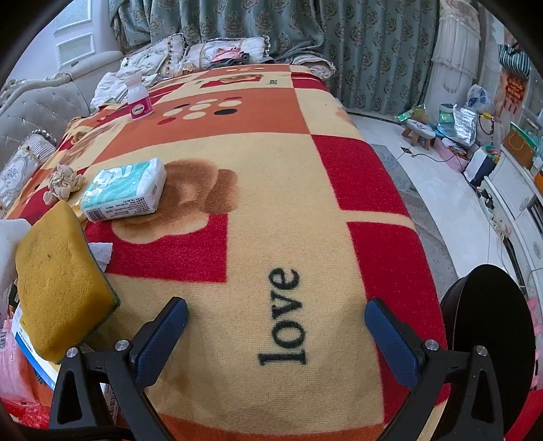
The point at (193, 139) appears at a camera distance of 9 inches.
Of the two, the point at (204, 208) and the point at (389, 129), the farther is the point at (389, 129).
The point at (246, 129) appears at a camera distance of 9 inches.
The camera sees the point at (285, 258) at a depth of 5 inches.
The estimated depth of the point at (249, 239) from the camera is 5 inches.
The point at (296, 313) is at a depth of 4 inches.
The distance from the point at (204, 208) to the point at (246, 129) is 5 inches.
